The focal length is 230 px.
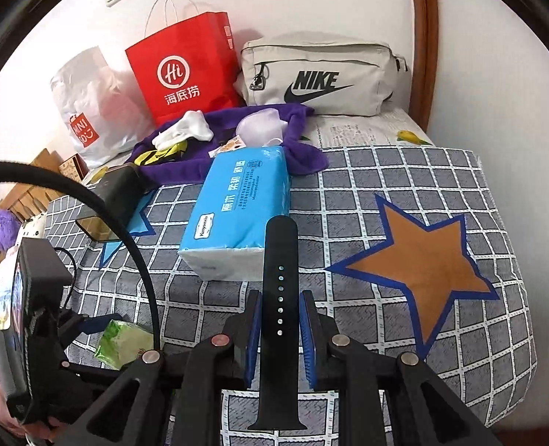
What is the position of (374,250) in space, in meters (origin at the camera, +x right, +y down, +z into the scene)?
(0.103, 0.027, 0.216)

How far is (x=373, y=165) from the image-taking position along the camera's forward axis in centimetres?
29.6

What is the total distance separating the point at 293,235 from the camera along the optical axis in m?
0.143

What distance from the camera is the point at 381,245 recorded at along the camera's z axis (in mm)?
218

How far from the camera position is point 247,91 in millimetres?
448

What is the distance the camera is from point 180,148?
373 millimetres

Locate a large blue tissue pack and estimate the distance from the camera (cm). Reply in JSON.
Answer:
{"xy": [239, 209], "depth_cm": 20.0}

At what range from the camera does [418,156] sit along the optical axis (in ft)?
0.930

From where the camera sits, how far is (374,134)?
0.369 meters

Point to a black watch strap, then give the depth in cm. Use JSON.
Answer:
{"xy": [279, 312], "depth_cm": 11.4}

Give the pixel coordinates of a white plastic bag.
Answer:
(87, 103)

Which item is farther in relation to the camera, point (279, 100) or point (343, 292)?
point (279, 100)

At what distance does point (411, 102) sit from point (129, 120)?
0.793m

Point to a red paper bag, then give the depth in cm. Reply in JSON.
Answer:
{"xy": [184, 70], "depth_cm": 39.1}

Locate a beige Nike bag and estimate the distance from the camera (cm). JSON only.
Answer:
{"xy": [320, 77], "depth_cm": 38.3}

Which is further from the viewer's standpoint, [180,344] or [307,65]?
[307,65]

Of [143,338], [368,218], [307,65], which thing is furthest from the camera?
[307,65]

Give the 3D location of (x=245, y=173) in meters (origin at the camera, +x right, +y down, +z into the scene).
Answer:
(-0.031, -0.053, 0.235)

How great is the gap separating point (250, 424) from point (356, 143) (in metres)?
0.403

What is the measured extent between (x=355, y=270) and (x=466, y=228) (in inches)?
6.59

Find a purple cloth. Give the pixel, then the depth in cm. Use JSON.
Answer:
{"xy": [186, 169], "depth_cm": 32.2}

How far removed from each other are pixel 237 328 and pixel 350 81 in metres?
0.478

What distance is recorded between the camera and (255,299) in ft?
0.349
